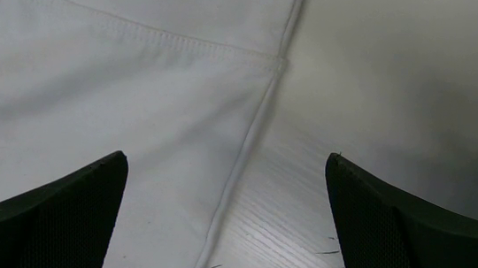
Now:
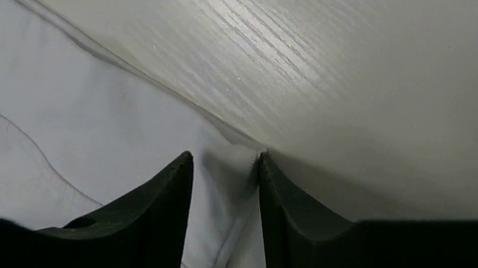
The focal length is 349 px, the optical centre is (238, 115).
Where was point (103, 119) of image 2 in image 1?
[185, 18]
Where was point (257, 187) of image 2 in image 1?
on the gripper
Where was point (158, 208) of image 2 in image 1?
on the gripper
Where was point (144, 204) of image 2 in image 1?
on the gripper
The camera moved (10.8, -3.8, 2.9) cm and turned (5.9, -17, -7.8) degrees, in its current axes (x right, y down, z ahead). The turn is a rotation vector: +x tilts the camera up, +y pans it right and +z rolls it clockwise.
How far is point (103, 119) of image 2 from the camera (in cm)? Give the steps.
Same point in image 1: (185, 18)
Lens distortion: small
Corrected for the turn = (185, 18) rotated by (-5.9, 17, 7.8) degrees = (300, 56)
Shift in x = 300 - 103 = 197 px
Pixels from centre = 300 - 238 = 62 px
Depth = (focal length · move right - pixels from centre · move ahead) / shift = (349 · 10.8 - 62 · 2.9) / 197 = (3769.2 - 179.8) / 197 = 3589.4 / 197 = 18.2 cm
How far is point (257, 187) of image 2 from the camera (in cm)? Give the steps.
Same point in image 1: it moves with the camera, so can't triangulate
Estimated depth ≈ 15.2 cm
